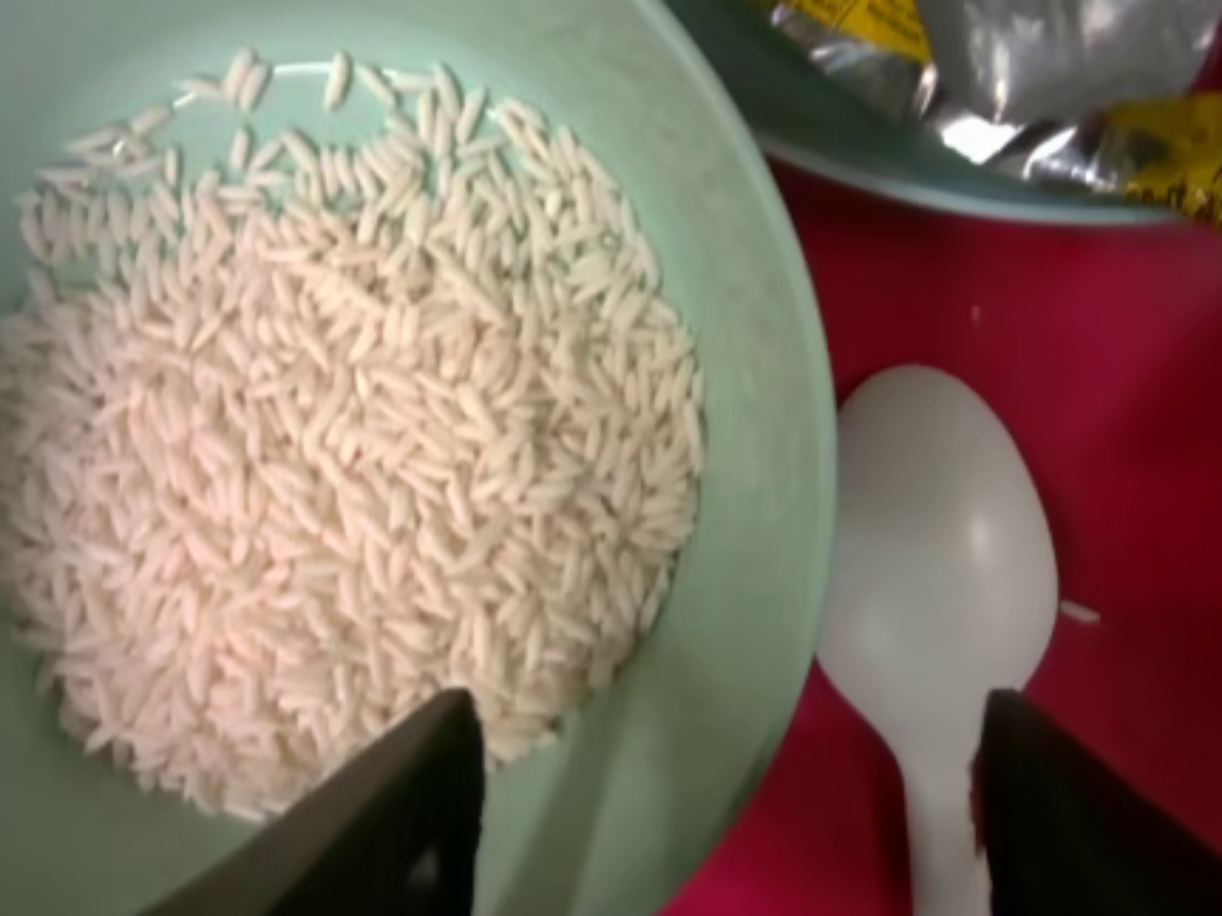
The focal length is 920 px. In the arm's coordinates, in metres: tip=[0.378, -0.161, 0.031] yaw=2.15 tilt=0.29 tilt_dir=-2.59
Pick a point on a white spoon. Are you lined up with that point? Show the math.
White spoon: at (942, 602)
Where the gripper would land: (728, 737)
Gap right in the picture ~ 0.028 m
Gap up in the picture ~ 0.004 m
Picture right, in the arm's axes = (cos(yaw), sin(yaw)) = (cos(2.15), sin(2.15)) = (-0.547, 0.837)
Picture up, in the arm's axes = (-sin(yaw), cos(yaw)) = (-0.837, -0.547)
Move = gap right * picture right + gap up * picture up = 0.028 * (-0.547, 0.837) + 0.004 * (-0.837, -0.547) = (-0.019, 0.021) m
Target = tip + move = (0.378, -0.161) + (-0.019, 0.021) = (0.359, -0.140) m
Distance to move = sqrt((-0.019)**2 + 0.021**2) = 0.028 m
Lined up (within 0.02 m)? 0.028 >= 0.02, so no
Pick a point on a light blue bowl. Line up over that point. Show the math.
Light blue bowl: at (29, 9)
Where the gripper would land: (728, 737)
Gap right in the picture ~ -0.072 m
Gap up in the picture ~ 0.074 m
Picture right, in the arm's axes = (cos(yaw), sin(yaw)) = (cos(2.15), sin(2.15)) = (-0.547, 0.837)
Picture up, in the arm's axes = (-sin(yaw), cos(yaw)) = (-0.837, -0.547)
Move = gap right * picture right + gap up * picture up = -0.072 * (-0.547, 0.837) + 0.074 * (-0.837, -0.547) = (-0.023, -0.101) m
Target = tip + move = (0.378, -0.161) + (-0.023, -0.101) = (0.355, -0.262) m
Distance to move = sqrt((-0.023)**2 + (-0.101)**2) = 0.104 m
Already lined up (within 0.02 m)? 0.104 >= 0.02, so no
